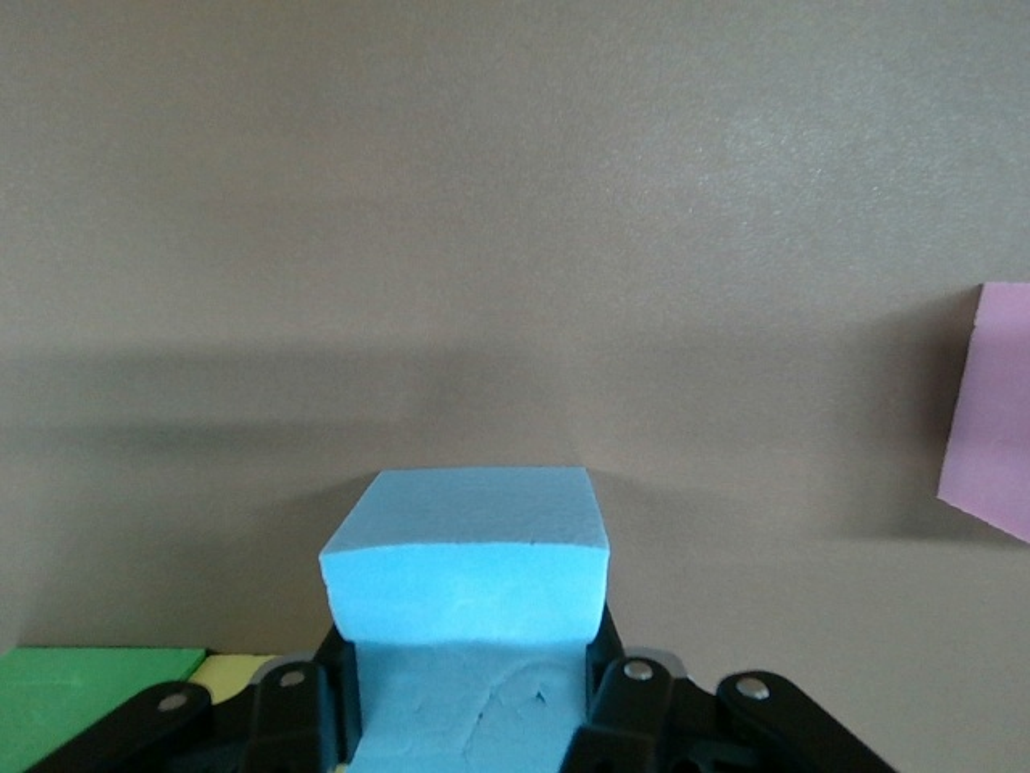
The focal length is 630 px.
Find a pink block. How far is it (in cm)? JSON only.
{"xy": [985, 475], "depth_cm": 16.2}
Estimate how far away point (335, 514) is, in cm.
18.4
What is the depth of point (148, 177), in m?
0.168
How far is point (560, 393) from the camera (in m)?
0.176
